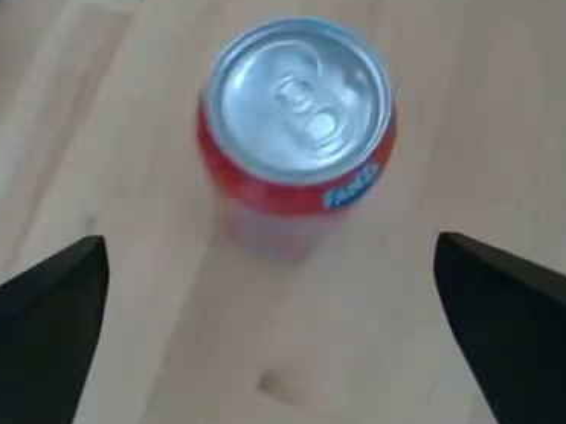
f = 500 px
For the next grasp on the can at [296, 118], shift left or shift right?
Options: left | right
right
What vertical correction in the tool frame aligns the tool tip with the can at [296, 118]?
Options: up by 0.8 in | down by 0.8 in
up by 0.8 in
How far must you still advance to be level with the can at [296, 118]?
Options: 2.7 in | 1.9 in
1.9 in
